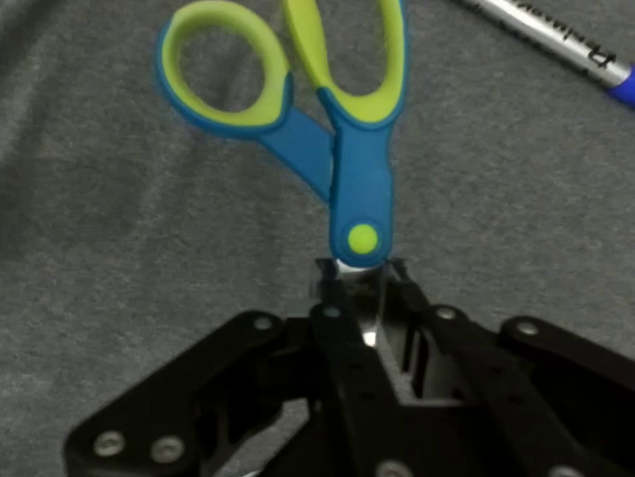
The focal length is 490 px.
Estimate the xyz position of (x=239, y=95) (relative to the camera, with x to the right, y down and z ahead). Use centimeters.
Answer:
(-4.1, -7.6, 25.4)

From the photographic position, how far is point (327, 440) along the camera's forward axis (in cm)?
8.6

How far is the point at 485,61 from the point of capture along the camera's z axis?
27.5 cm

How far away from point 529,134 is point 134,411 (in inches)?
10.48

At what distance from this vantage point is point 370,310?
0.161 m

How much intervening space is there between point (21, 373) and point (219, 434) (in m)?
0.210

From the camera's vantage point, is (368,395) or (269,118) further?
(269,118)

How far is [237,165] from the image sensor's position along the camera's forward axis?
25.9cm

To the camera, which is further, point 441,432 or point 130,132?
point 130,132

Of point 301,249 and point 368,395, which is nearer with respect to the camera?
point 368,395

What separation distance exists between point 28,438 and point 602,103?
0.371 meters

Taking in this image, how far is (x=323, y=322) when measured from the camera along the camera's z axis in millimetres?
124

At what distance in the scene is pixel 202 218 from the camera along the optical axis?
0.259 m

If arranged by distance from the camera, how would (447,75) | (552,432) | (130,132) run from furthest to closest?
1. (447,75)
2. (130,132)
3. (552,432)

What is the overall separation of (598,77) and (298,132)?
0.200 metres

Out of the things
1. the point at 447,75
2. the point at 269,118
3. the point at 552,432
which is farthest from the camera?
the point at 447,75

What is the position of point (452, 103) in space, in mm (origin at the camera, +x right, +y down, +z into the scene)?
(74, -74, 276)

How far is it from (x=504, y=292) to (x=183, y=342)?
0.188 metres

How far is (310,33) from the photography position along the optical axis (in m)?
0.155

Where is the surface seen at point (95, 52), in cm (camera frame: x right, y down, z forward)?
(-11.3, -9.5, 24.0)

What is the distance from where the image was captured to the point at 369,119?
0.513 feet

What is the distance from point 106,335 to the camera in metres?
0.257

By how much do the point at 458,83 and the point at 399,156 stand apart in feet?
0.168
